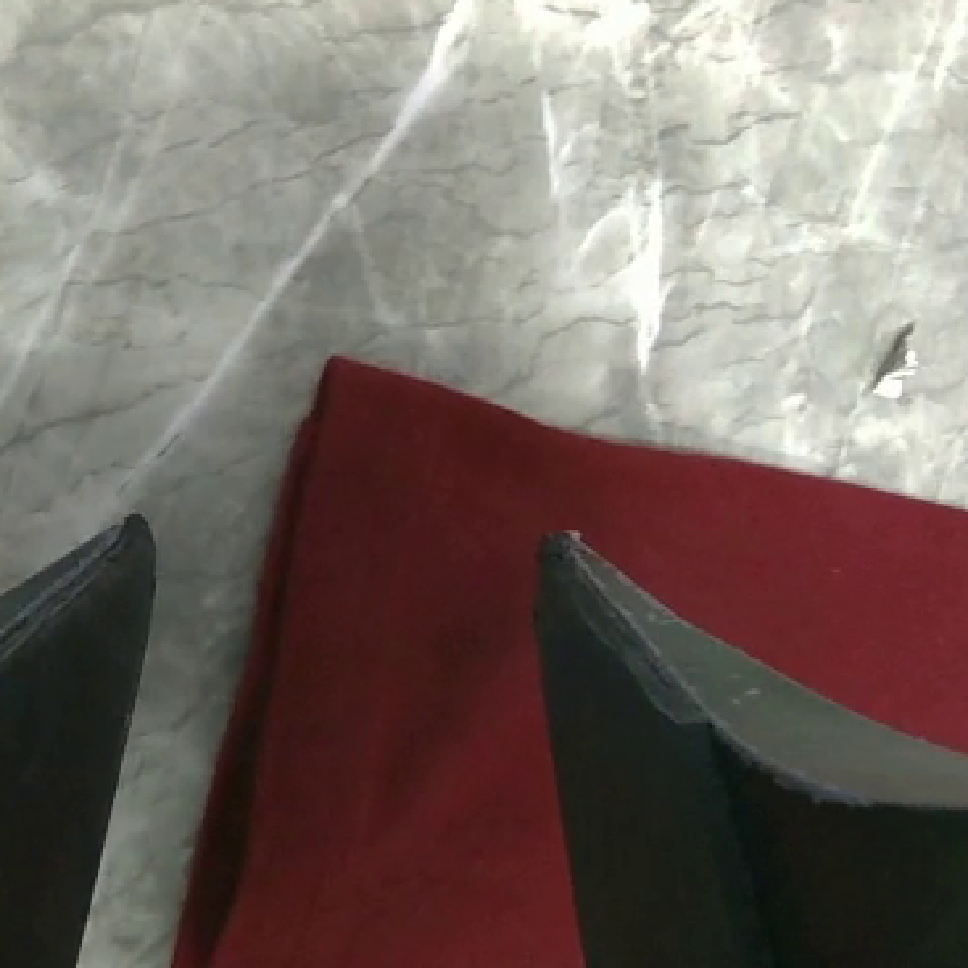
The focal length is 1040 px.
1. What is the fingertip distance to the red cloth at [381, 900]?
6.9 cm
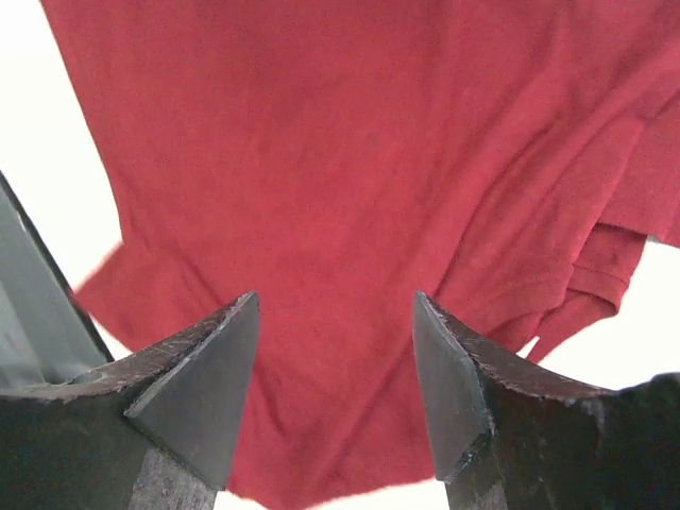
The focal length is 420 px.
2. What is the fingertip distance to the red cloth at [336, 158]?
16.7 cm
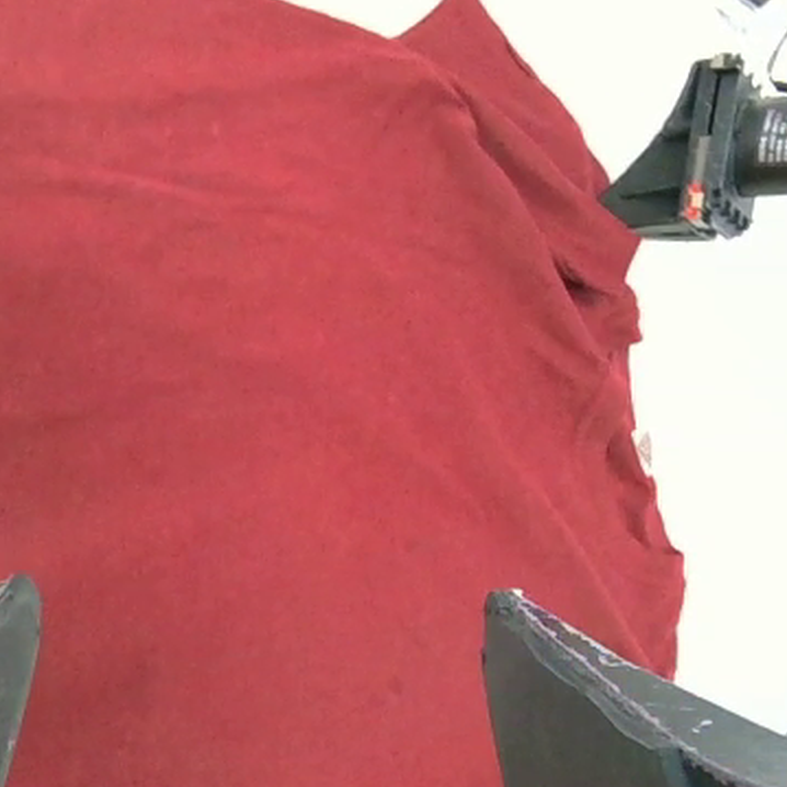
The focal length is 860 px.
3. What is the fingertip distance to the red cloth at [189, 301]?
27.8 cm
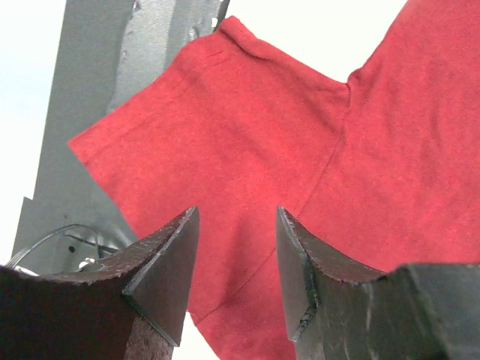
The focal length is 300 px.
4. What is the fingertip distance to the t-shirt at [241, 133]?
8.0 cm
